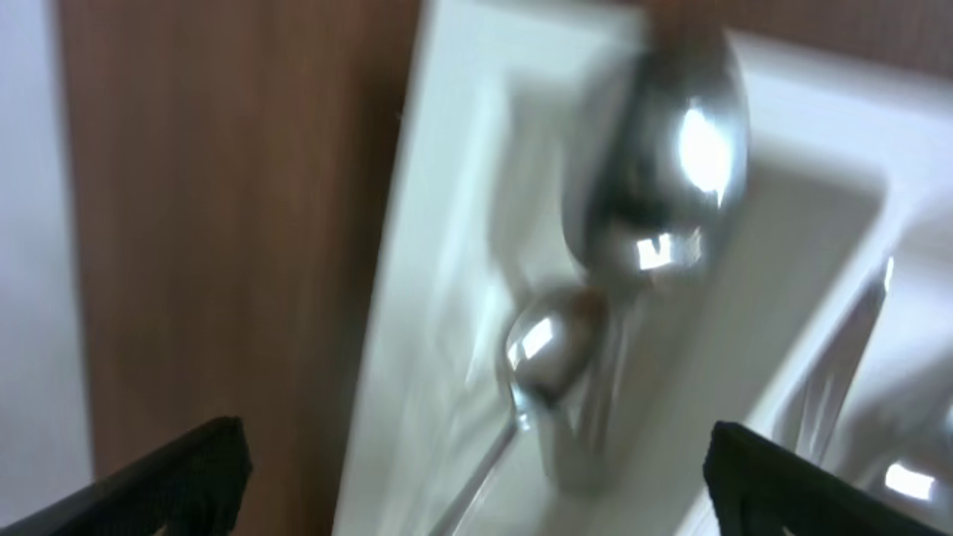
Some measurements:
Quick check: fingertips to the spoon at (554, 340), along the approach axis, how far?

9.4 centimeters.

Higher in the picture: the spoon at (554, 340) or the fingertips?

The spoon at (554, 340).

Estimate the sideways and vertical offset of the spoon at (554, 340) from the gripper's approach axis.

Right: 3.3 centimeters and down: 3.7 centimeters.

